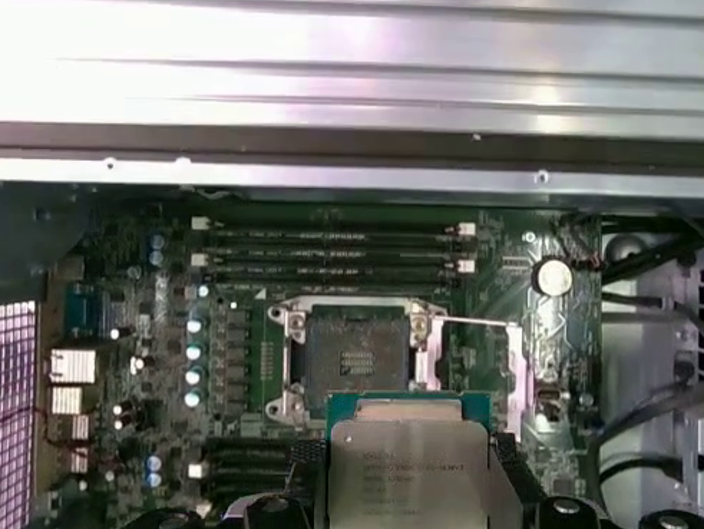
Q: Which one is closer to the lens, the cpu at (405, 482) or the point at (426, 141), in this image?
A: the cpu at (405, 482)
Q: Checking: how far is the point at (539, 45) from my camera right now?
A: 13.9 in
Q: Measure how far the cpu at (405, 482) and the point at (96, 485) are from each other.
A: 9.6 in
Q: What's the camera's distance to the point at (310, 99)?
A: 13.9 in
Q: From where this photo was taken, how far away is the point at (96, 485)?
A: 13.0 in
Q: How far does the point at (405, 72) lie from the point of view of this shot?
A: 13.9 in
